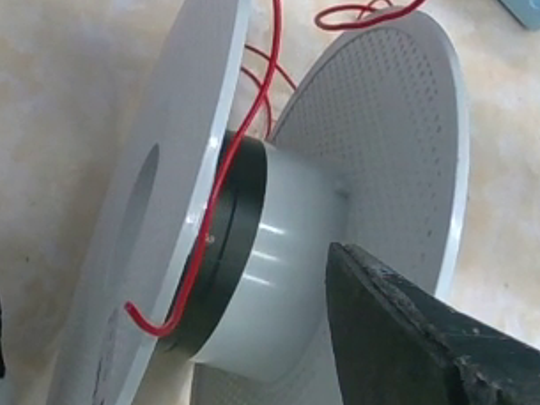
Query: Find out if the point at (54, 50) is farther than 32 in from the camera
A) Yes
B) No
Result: B) No
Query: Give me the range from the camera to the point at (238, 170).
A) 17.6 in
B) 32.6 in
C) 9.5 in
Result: C) 9.5 in
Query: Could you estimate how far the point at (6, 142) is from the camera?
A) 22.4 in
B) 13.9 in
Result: B) 13.9 in
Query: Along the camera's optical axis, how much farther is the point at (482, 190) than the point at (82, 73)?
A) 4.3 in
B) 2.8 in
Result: B) 2.8 in
